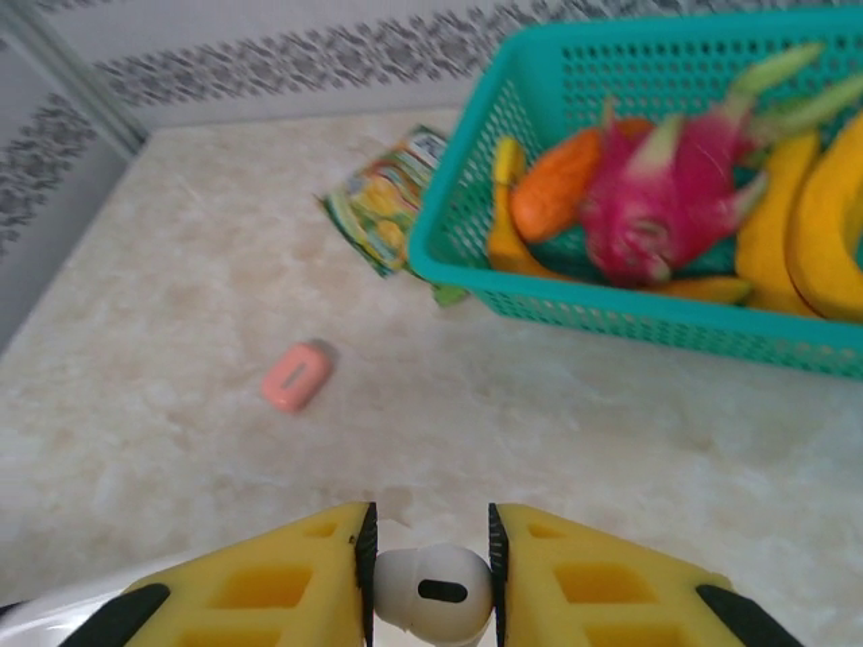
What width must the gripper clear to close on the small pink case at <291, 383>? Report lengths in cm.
4.3 centimeters.
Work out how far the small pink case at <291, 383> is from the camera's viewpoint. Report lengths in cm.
43.8 centimeters.
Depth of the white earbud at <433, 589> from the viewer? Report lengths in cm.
8.8 centimeters.
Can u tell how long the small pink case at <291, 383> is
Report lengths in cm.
6.1 centimeters.
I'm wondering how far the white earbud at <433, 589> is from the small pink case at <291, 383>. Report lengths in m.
0.369 meters.
